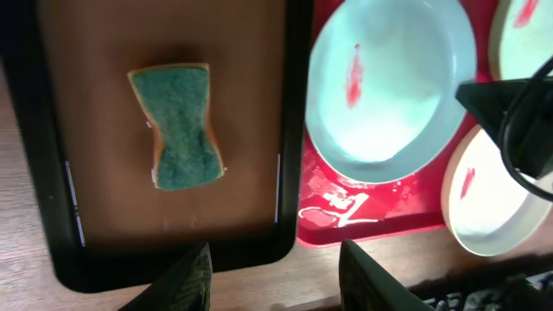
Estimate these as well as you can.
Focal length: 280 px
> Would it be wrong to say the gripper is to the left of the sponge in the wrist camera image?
yes
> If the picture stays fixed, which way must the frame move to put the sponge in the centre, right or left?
left
